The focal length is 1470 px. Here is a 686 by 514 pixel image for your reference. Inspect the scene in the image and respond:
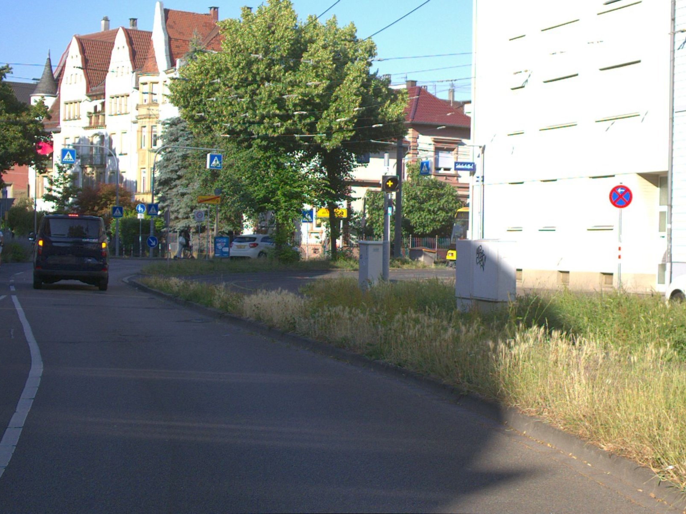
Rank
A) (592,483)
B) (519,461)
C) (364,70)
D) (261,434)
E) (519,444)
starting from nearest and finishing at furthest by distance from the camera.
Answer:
(592,483)
(519,461)
(519,444)
(261,434)
(364,70)

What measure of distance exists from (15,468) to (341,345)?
9.39 m

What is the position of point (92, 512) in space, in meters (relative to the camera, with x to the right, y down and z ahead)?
(-1.40, 1.42, 8.21)

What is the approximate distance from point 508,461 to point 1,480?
3.28m

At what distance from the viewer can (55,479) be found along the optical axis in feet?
30.6

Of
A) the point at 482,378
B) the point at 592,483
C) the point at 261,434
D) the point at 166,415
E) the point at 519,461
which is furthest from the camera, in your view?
the point at 482,378

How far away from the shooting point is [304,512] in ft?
26.7

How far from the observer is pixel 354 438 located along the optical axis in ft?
35.4

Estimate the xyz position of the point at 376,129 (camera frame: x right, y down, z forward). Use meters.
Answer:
(1.55, -5.89, 68.27)

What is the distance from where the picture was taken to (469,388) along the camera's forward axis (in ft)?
43.4

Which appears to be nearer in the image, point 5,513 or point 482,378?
point 5,513

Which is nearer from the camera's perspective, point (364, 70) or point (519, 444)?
point (519, 444)

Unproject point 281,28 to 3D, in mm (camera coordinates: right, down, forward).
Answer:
(-2708, -9874, 63968)

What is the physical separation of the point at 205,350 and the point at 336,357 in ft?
6.44

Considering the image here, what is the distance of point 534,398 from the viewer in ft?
38.4

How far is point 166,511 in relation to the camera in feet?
26.7

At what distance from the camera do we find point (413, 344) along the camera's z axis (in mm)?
15779

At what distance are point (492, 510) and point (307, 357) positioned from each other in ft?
33.7

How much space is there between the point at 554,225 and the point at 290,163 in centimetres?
2301

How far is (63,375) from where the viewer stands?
620 inches

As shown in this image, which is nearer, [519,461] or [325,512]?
[325,512]

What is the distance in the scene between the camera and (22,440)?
10930mm

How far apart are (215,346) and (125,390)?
5662 mm
